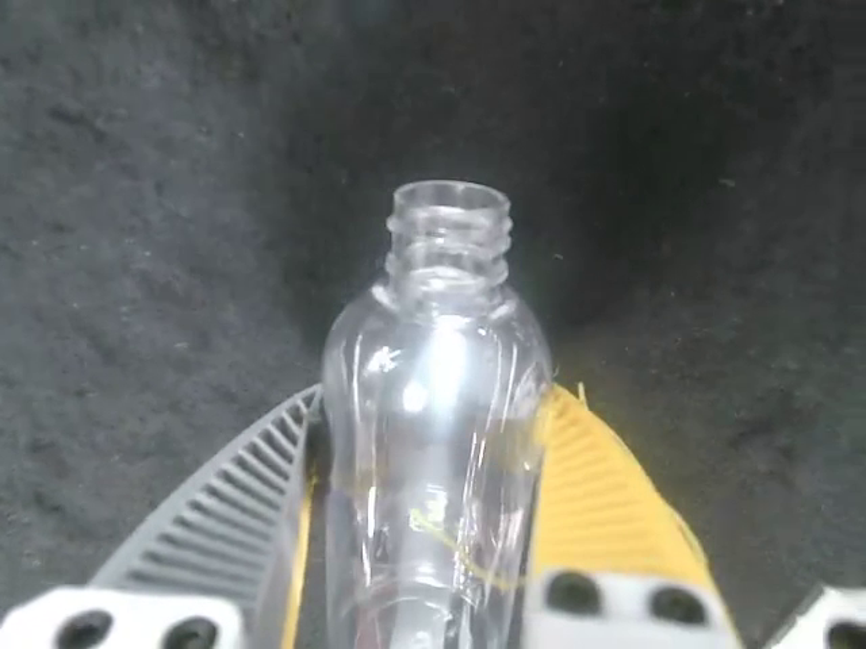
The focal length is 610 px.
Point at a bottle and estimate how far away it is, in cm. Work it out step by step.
Position in the image: (437, 379)
Endpoints: (326, 414), (535, 414)
Apparent size = 535 - 326 = 209 px
Physical size ≈ 3.8 cm
Depth = focal length × physical size / apparent size = 610 × 3.8 / 209 = 11.1 cm
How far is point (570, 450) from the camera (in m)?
0.11
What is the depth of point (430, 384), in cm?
10.4
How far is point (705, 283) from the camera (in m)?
0.13
